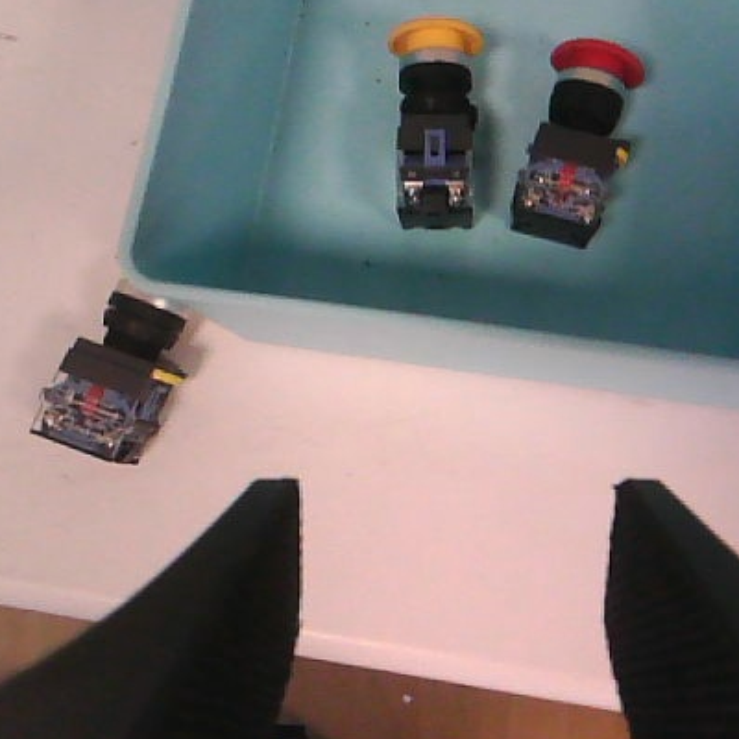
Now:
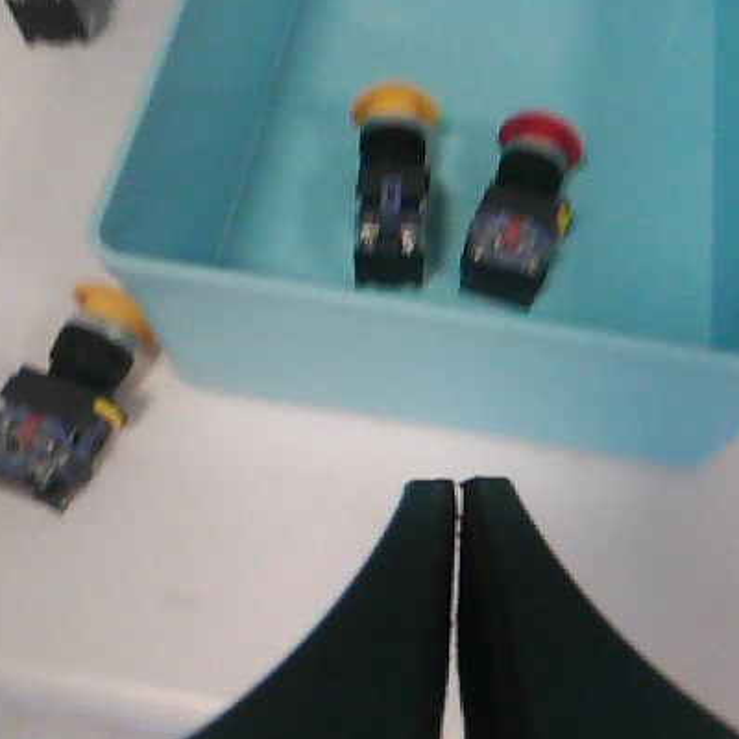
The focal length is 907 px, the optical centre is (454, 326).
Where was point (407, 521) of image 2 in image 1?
on the gripper
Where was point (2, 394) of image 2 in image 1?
[62, 368]
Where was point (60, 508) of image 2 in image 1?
[133, 463]
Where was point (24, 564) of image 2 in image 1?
[107, 520]
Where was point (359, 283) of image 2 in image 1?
[406, 231]
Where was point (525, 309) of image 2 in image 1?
[580, 248]
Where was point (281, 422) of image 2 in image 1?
[335, 373]
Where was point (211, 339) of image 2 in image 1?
[256, 324]
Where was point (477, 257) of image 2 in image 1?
[529, 204]
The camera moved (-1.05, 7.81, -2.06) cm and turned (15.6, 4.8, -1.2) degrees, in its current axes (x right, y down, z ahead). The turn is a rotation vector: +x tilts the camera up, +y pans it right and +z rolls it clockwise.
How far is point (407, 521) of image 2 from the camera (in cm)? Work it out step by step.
Same point in image 1: it moves with the camera, so can't triangulate
Depth ≈ 10.0 cm
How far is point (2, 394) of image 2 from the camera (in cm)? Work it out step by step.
Same point in image 1: (62, 368)
Lens distortion: small
Corrected for the turn = (62, 368) rotated by (-15.6, -4.8, 1.2) degrees = (-59, 623)
Shift in y = 623 − 394 = 229 px
Pixels from centre = 623 − 326 = 297 px
Depth = (focal length × move down − pixels from centre × move ahead) ÷ shift = (907 × 7.81 − 297 × (-2.06)) ÷ 229 = (7083.67 − (-611.82)) ÷ 229 = 7695.49 ÷ 229 = 33.6 cm
